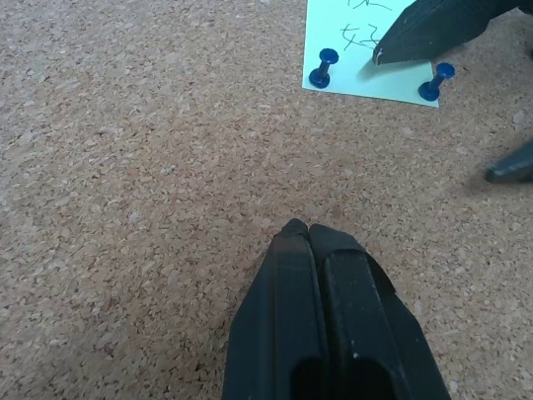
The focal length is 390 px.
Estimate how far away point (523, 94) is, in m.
0.152
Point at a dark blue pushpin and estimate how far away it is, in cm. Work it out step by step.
Location: (319, 77)
Edge pixels: (315, 86), (333, 50)
Size in the image = sqrt((333 - 315)^2 + (86 - 50)^2) = 40 px
True size ≈ 1.4 cm
Distance from the camera = focal length * true size / size in the image = 390 * 1.4 / 40 = 13.7 cm
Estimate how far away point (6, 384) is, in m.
0.083
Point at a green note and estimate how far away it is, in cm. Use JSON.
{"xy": [354, 3], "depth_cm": 17.1}
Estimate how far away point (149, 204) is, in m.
0.109
